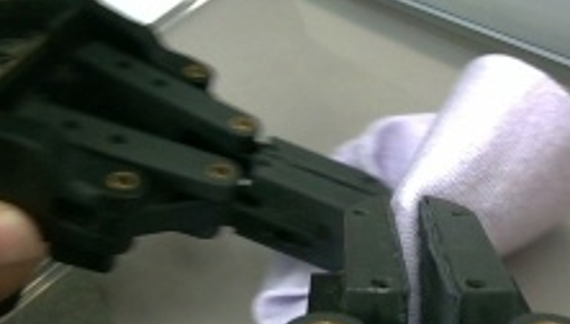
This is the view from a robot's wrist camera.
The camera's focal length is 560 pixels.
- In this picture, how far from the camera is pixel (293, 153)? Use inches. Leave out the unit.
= 5.8
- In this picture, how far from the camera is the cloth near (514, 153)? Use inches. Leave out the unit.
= 3.8
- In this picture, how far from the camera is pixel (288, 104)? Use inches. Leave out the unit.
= 9.6
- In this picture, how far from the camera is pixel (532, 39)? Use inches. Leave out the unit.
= 7.9
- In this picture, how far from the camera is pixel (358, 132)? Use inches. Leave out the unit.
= 8.4
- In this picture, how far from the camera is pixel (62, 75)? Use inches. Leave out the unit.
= 5.9
